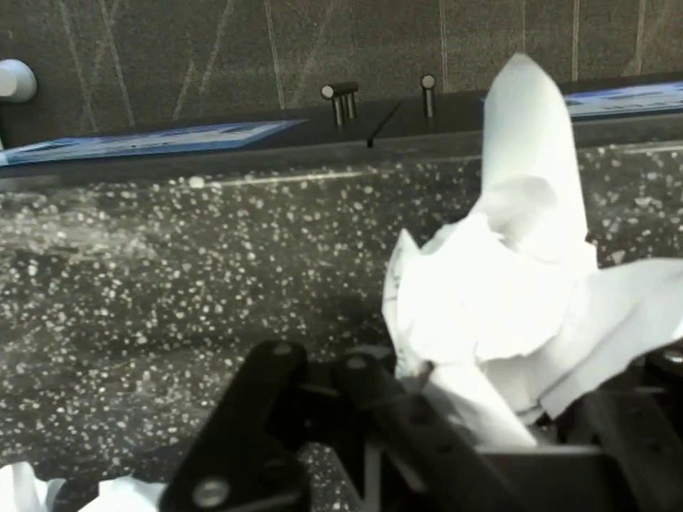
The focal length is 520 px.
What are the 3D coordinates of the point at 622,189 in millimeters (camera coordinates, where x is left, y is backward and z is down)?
(-81, -146, -19)

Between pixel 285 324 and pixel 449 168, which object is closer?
pixel 449 168

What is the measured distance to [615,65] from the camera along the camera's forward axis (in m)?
0.865

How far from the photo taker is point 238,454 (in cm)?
9.2

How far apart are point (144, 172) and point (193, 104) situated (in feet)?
2.974

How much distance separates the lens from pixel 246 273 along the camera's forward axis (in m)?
0.173

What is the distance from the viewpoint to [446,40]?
89.8 cm

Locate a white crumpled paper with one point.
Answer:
(490,291)

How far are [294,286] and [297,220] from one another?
0.074ft

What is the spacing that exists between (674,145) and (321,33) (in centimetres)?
87.8

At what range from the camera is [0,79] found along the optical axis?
102.2 centimetres

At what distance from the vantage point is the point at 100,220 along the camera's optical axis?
0.175m

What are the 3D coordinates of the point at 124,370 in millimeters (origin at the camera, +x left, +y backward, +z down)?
(77, -194, 41)

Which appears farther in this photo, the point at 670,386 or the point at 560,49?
the point at 560,49

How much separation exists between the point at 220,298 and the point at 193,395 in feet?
0.136

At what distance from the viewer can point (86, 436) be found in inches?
8.14

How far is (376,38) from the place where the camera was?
91.7 cm

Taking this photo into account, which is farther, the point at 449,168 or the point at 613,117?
the point at 613,117
